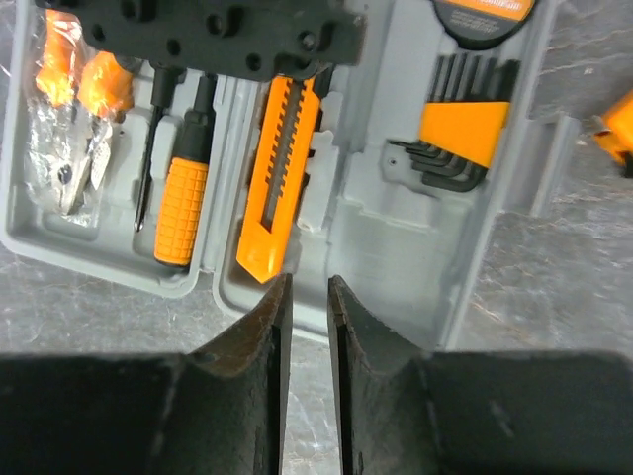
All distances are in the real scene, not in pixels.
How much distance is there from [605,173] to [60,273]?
30.3cm

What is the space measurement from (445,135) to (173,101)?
136 millimetres

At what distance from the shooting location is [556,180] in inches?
5.98

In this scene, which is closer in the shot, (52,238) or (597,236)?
(597,236)

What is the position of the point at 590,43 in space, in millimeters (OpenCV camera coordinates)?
(129, -91, 179)

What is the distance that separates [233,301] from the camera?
0.646ft

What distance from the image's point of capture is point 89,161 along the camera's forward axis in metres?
0.20

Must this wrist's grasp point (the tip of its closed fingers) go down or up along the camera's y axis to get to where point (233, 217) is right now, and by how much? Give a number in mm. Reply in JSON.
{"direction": "up", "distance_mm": 28}

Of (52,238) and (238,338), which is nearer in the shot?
(238,338)

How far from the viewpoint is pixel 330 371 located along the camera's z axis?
0.703 feet

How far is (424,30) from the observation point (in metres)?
0.17

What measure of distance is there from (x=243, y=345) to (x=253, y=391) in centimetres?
2.1

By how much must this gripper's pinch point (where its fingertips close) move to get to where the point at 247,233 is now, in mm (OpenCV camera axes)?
(-31, -20, 40)

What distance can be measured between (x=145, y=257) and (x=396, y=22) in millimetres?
172

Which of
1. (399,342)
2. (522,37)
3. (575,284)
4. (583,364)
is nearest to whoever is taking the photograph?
(583,364)

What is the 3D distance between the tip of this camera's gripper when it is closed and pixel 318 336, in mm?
50

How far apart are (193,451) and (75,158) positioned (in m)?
0.20

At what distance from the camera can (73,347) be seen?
9.35 inches

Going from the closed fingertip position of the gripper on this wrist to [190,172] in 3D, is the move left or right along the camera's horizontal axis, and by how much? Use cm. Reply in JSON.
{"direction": "left", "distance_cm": 5.9}

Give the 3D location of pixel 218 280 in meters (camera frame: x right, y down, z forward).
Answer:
(-0.048, 0.021, 0.193)

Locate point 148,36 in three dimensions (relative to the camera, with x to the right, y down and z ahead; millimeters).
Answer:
(-41, -50, 94)

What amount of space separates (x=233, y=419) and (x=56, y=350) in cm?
24.3

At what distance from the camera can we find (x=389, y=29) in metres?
0.17

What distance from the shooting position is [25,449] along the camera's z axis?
0.098 feet

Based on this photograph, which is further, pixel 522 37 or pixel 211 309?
pixel 211 309

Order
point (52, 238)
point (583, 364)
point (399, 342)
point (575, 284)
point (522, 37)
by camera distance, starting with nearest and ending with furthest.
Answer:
point (583, 364)
point (399, 342)
point (522, 37)
point (575, 284)
point (52, 238)

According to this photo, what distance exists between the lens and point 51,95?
0.644ft
